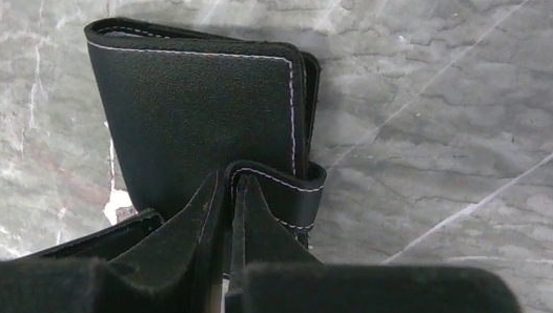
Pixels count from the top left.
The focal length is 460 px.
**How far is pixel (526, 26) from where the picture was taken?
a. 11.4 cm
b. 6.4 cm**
a.

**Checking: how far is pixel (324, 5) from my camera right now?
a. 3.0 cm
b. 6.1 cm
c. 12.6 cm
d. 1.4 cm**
c.

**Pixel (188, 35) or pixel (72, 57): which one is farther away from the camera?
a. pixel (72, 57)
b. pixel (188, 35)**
a.

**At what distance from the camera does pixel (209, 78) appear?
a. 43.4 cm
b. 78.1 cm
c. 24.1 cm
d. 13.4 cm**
d.

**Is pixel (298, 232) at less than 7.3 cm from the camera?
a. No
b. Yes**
a.

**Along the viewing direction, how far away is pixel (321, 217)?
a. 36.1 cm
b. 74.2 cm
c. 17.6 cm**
c.

